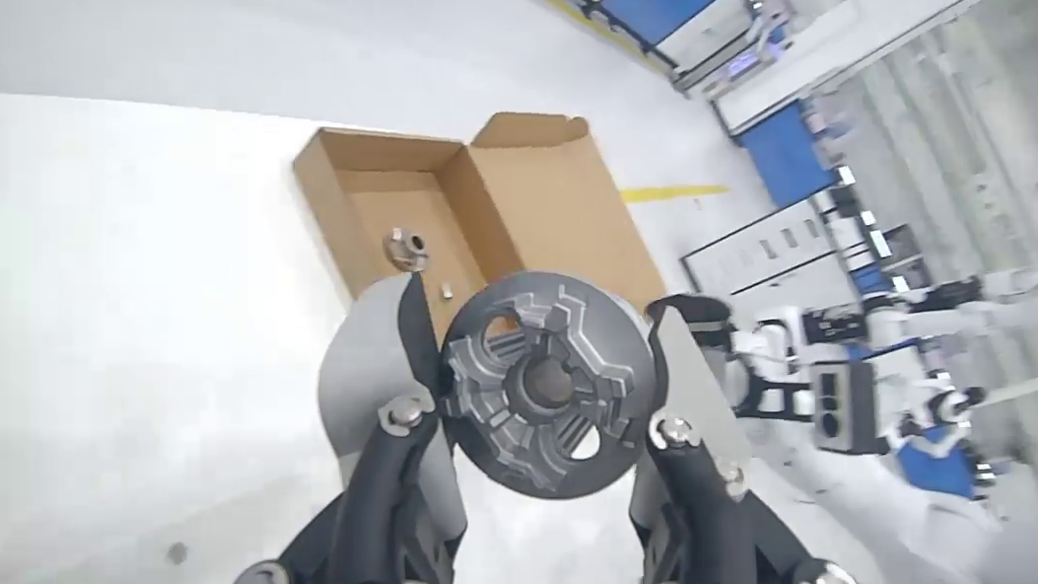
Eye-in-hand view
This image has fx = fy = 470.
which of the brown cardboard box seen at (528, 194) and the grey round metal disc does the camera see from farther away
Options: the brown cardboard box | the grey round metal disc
the brown cardboard box
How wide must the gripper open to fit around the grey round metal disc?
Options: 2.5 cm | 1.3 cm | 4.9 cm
4.9 cm
